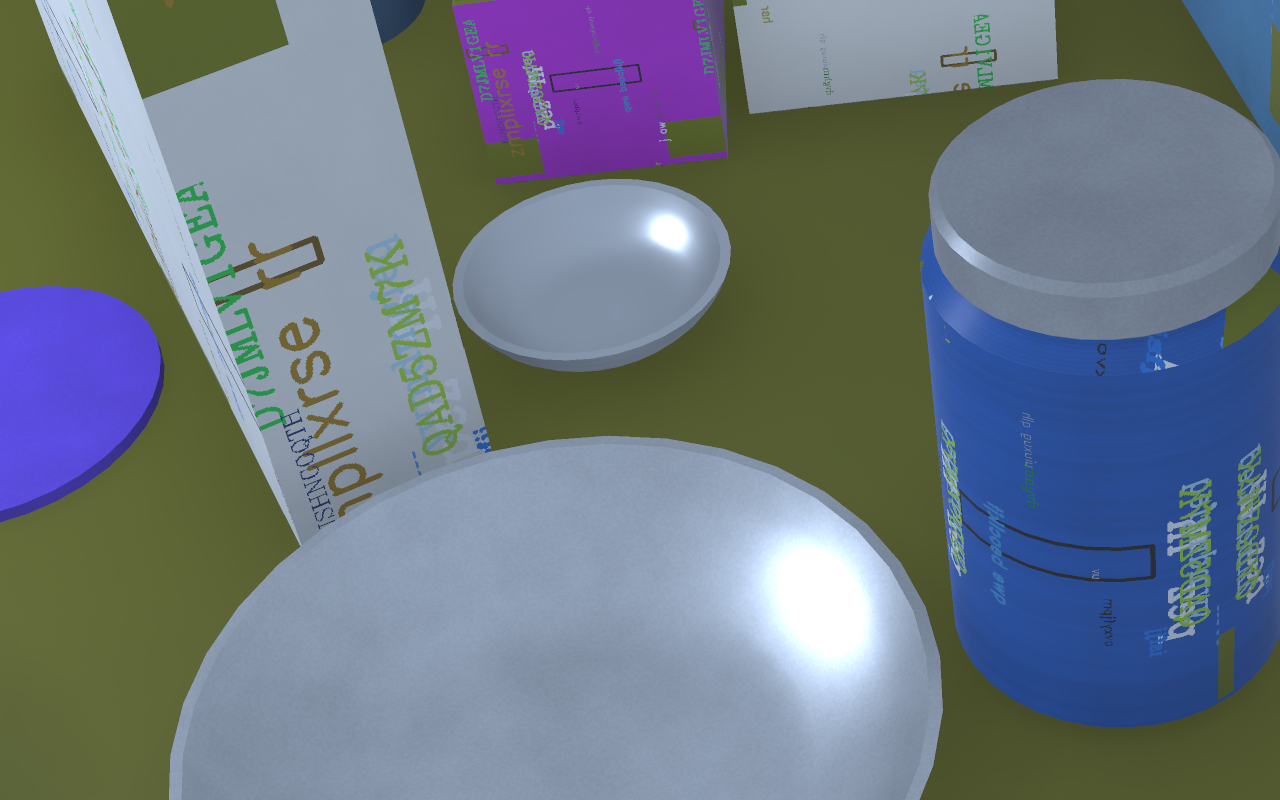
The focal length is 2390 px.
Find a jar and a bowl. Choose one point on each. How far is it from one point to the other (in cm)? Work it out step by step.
Jar: at (1109, 397), depth: about 48.3 cm
Bowl: at (592, 274), depth: about 70.7 cm
Difference across the image: about 11.5 cm
Depth difference = 70.7 - 48.3 = 22.4 cm
Distance = sqrt(difference across the image^2 + depth difference^2) = sqrt(11.5^2 + 22.4^2) = 25.2 cm
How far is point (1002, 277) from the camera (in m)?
0.478
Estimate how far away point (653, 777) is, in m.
0.565
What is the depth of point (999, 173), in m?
0.500
